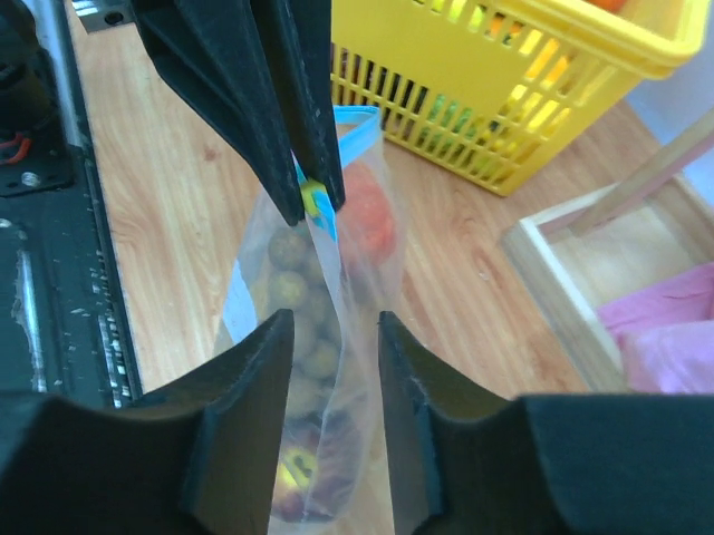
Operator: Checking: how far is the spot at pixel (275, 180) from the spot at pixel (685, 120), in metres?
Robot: ~0.676m.
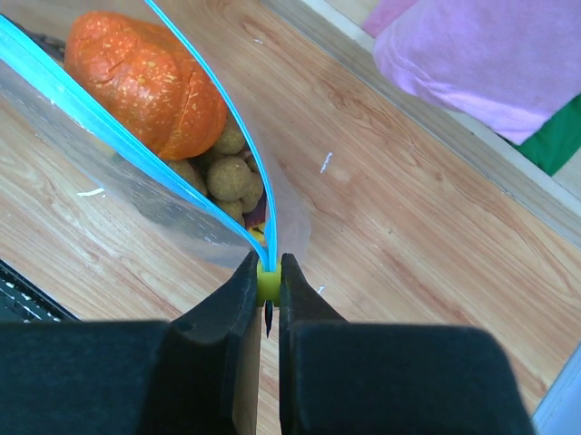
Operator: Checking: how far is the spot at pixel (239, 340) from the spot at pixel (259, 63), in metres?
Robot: ~0.385m.
